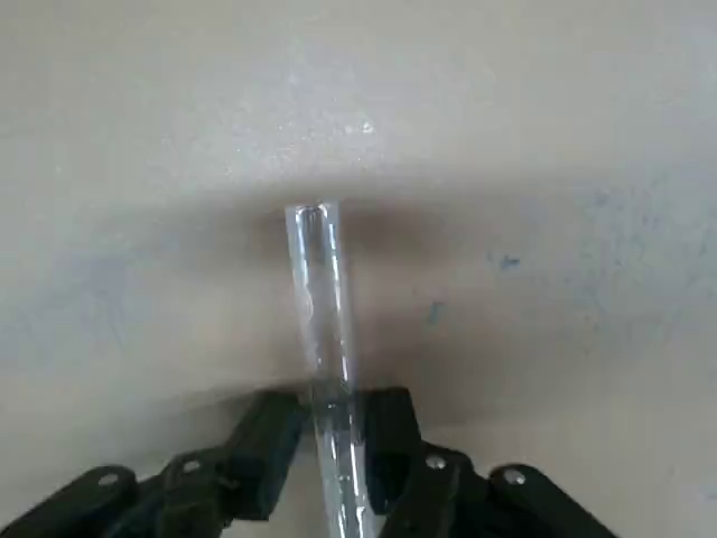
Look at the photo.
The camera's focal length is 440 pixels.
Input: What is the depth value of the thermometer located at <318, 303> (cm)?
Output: 15.8
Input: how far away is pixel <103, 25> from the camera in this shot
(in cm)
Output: 13.8
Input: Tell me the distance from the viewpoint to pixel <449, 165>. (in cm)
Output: 15.2
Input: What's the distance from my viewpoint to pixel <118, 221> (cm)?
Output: 15.0
